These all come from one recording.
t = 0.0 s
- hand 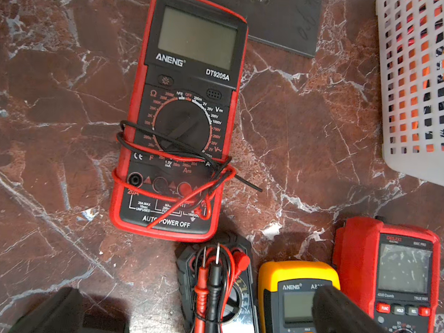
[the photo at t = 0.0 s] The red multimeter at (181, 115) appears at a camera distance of 0.19 meters.
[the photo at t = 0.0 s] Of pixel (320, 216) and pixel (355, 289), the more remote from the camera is pixel (320, 216).
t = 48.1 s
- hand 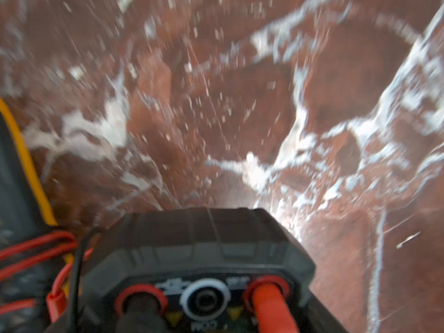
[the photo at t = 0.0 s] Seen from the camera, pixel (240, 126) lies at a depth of 0.24 meters.
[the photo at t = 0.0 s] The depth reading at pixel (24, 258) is 0.18 meters.
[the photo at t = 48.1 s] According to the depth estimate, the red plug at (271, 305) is 0.06 meters from the camera.
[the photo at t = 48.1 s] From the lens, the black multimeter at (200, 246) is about 0.06 meters away.
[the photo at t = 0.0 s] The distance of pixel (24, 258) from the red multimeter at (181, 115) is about 0.17 meters.
